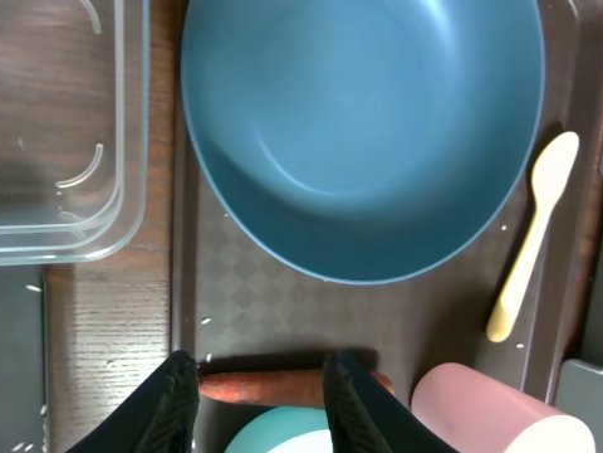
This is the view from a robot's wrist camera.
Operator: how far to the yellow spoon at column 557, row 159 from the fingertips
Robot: Straight-line range from the fingertips to the yellow spoon at column 557, row 159: 303mm.
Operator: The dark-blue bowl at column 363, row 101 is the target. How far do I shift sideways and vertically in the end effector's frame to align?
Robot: To center the dark-blue bowl at column 363, row 101 on the tool axis, the gripper moves 65mm to the right and 32mm up.
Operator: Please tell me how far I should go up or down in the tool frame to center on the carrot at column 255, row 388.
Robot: The up/down offset of the carrot at column 255, row 388 from the tool axis, in the gripper's frame, is 122mm down.
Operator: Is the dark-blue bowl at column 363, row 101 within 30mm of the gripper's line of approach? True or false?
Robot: false
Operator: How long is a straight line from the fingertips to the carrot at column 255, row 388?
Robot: The Euclidean distance from the gripper fingertips to the carrot at column 255, row 388 is 162mm.
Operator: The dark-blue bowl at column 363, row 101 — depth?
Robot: Measured from the camera, the dark-blue bowl at column 363, row 101 is 248mm away.
